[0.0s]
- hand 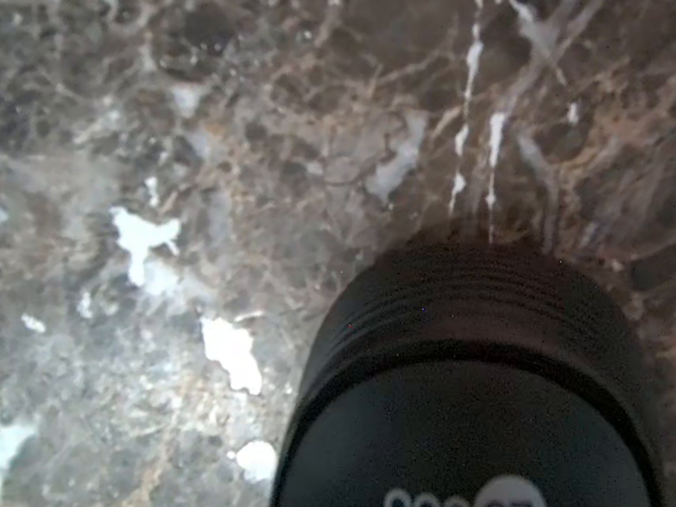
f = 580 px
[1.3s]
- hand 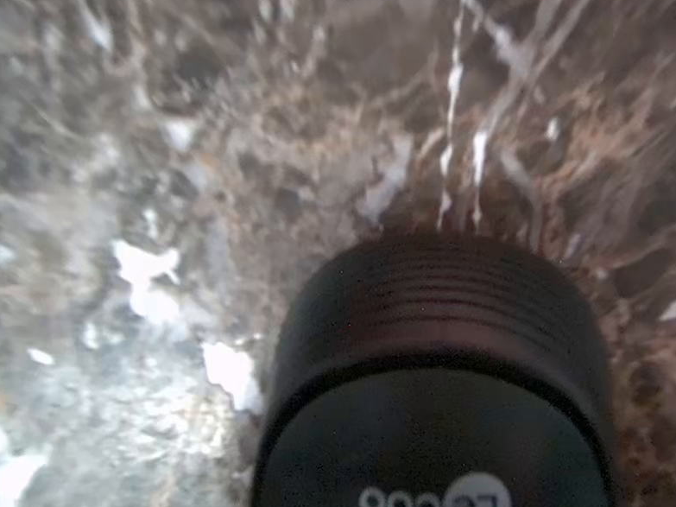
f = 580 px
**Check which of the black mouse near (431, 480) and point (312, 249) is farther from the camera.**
It's point (312, 249).

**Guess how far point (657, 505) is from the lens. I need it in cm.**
Close to 10.2 cm.

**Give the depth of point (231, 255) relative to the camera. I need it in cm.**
Estimated at 11.3 cm.

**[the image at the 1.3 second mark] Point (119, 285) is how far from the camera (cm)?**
It's about 11.8 cm away.

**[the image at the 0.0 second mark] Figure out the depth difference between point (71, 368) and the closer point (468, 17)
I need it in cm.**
Point (71, 368) is 2.6 cm farther back.

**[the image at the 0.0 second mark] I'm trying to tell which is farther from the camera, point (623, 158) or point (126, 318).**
The farther one is point (126, 318).

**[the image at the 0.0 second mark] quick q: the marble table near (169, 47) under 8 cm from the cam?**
no

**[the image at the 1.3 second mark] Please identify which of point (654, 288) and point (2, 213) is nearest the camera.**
I'd say point (654, 288).

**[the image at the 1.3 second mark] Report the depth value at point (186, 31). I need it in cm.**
Somewhere near 10.8 cm.

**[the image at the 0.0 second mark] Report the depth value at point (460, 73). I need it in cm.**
Looks like 9.5 cm.

